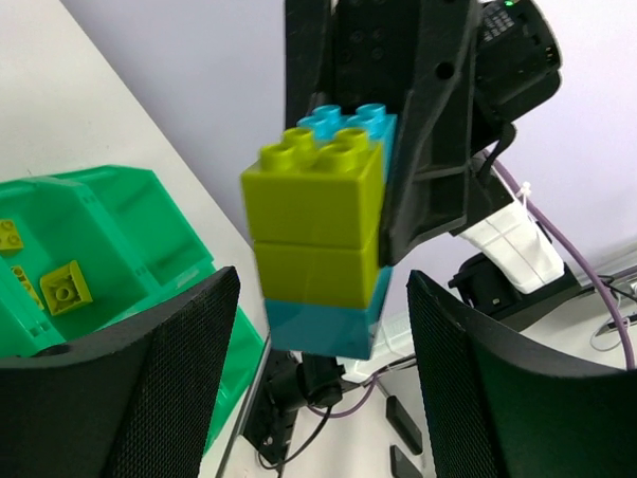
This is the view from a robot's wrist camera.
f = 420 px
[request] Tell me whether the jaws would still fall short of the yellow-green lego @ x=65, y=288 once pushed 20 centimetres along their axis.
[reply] No.
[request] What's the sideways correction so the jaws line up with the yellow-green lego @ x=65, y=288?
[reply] Left: 26.5 centimetres.
